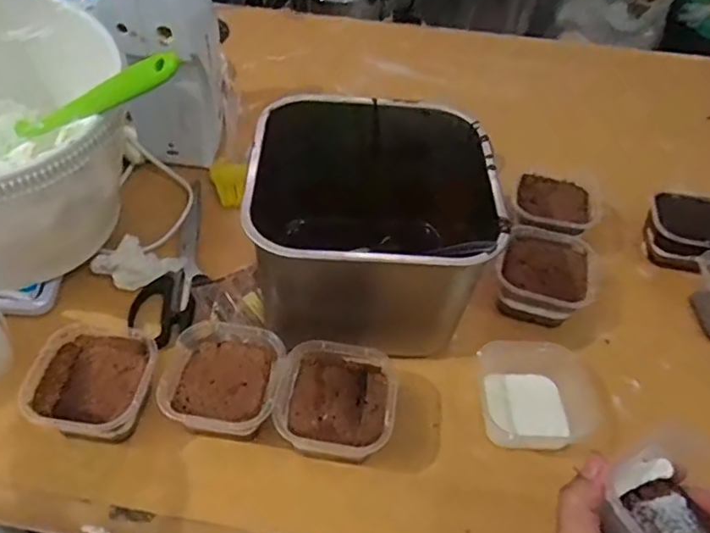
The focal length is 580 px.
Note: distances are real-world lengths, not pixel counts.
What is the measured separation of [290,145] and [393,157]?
0.291ft

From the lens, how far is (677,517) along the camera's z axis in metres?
0.31

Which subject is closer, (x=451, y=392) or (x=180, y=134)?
(x=451, y=392)

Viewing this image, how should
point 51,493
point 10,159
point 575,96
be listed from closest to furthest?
point 51,493, point 10,159, point 575,96

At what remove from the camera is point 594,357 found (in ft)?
1.54

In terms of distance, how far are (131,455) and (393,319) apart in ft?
0.68

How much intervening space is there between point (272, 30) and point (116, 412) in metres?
0.57

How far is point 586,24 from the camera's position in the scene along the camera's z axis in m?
1.75

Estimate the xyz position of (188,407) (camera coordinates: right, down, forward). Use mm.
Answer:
(-112, 94, 384)

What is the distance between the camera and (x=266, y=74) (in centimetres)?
75.3

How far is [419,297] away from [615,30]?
1627 millimetres

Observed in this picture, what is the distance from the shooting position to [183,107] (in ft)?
1.81

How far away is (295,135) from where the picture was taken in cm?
49.0

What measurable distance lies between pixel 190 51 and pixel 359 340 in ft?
0.94

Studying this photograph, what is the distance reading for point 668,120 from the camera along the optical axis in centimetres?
73.0

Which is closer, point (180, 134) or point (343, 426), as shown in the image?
point (343, 426)

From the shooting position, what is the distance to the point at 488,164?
1.414ft

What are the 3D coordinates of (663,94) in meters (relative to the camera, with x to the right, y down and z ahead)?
(0.363, -0.204, 0.701)

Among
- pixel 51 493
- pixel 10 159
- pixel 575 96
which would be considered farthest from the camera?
pixel 575 96

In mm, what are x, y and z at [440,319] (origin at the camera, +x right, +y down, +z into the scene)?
(63, 40, 436)

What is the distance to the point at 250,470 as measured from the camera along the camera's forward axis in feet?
1.30

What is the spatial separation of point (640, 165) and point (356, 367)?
59.1cm

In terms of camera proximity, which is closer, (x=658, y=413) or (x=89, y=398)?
(x=89, y=398)
